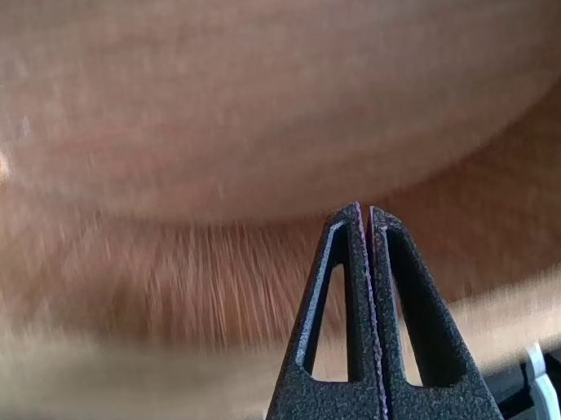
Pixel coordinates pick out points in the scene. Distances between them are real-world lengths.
distance from pixel (62, 101) to pixel (251, 112)?
Answer: They're about 6.8 cm apart.
I'm wondering how far pixel (545, 300) is from pixel (187, 6).
Answer: Roughly 15.5 cm in a straight line.
What depth would a depth sensor at the camera report for pixel (289, 142)?
Answer: It's roughly 21.6 cm from the lens.
If you measured from the camera, how much farther would pixel (187, 6) be than pixel (545, 300)?
Answer: Close to 7.2 cm.
